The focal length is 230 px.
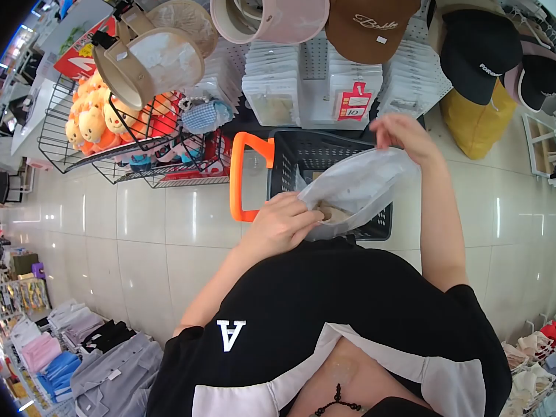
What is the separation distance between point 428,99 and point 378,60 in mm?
255

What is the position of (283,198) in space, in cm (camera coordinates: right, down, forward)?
(0.8, -1.5, 33.7)

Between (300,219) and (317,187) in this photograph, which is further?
(317,187)

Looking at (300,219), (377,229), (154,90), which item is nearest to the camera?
(300,219)

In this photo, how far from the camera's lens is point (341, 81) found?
0.521 m

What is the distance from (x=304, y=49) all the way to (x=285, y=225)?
722mm

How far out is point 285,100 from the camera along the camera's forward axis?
599mm

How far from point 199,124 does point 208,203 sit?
813 millimetres

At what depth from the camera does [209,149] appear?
41.01 inches

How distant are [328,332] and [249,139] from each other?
50.4 centimetres

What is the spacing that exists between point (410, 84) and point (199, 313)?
2.414ft

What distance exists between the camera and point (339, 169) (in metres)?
0.391

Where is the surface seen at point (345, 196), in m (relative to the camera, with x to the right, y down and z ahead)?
(0.197, -0.037, 0.645)

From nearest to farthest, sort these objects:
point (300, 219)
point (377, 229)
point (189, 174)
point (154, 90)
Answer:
point (300, 219)
point (154, 90)
point (377, 229)
point (189, 174)

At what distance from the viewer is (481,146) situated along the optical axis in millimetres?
937

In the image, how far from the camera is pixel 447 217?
0.956 ft

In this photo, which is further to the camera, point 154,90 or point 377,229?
point 377,229

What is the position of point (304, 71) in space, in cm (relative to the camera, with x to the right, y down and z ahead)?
(9.5, -58.4, 84.2)

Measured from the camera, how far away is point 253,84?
21.59 inches

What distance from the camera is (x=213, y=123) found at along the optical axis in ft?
2.194

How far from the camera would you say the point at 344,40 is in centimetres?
38.8

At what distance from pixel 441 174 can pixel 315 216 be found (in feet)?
0.732
